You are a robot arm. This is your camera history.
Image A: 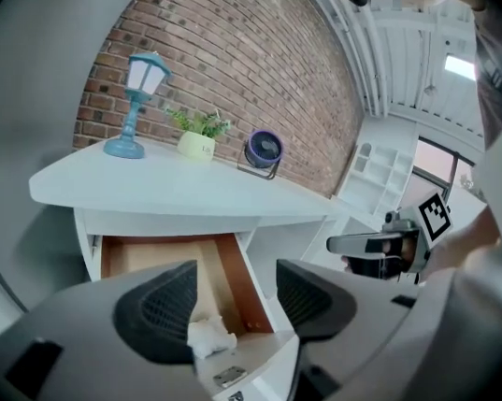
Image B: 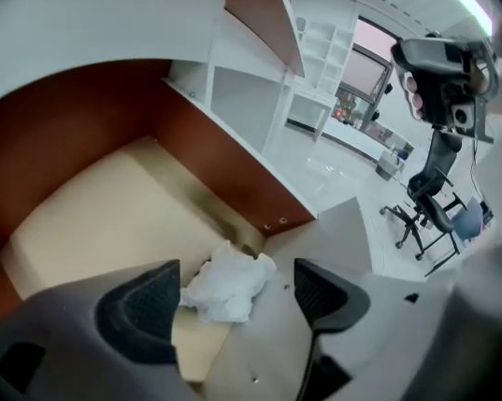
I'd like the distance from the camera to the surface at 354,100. 87.9 in
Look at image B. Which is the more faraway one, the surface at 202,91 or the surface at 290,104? the surface at 290,104
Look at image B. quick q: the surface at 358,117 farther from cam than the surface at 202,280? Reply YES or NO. YES
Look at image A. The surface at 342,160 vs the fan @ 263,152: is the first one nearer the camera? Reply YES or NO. NO
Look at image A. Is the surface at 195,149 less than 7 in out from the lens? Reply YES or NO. NO
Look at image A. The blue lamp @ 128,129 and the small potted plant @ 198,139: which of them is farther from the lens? the small potted plant
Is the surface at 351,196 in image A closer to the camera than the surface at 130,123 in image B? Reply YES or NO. NO
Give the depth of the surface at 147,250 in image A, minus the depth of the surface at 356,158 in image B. -85.9 in
